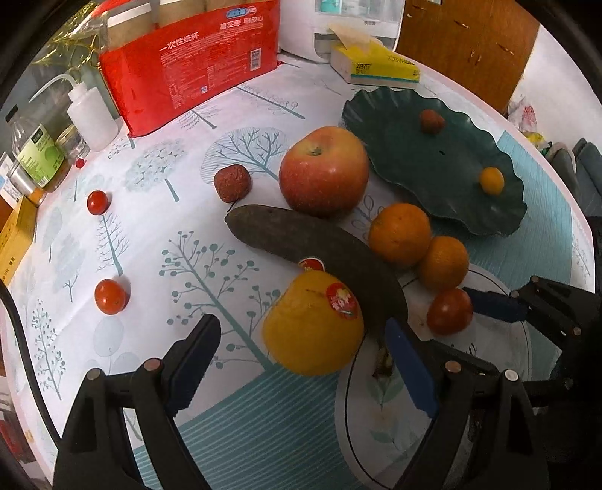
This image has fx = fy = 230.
Based on the image, is the red sticker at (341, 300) less than 4cm across? Write 1 for yes and 0 for no.
1

Is the tissue box at (379, 67) at a larger or smaller distance from the camera than the red sticker? Say farther or closer.
farther

In the image, is the red sticker down or up with respect to the tissue box at (379, 67)?
down

